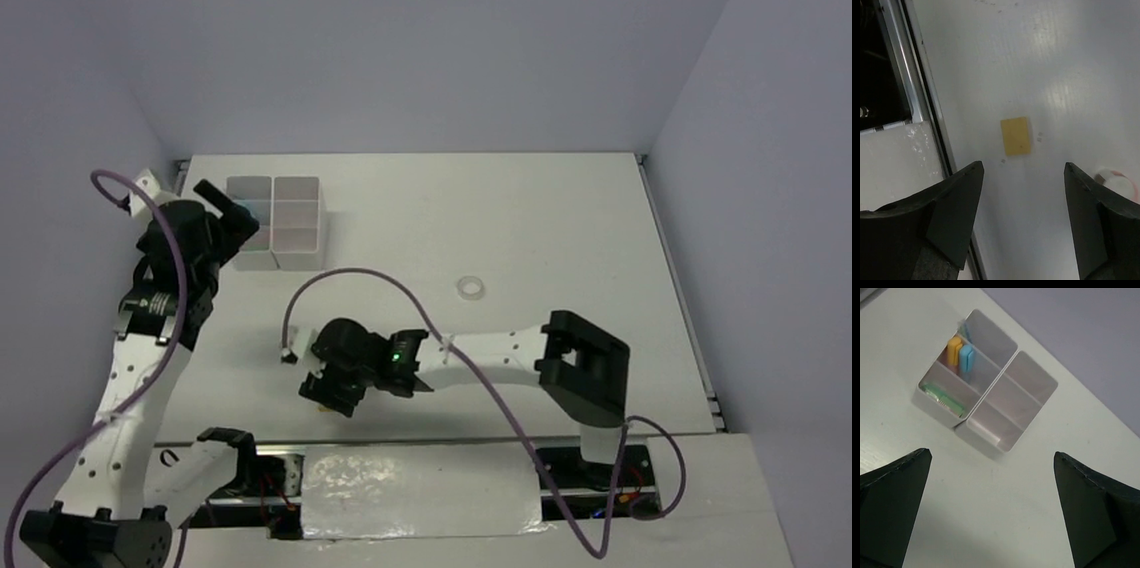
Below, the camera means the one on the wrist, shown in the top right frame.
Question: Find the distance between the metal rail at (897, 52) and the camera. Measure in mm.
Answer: 192 millimetres.

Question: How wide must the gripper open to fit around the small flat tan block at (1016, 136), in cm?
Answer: 2.4 centimetres.

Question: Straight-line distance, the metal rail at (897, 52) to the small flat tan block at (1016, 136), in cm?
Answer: 12.4 centimetres.

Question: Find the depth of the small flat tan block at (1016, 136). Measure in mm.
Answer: 196 millimetres.

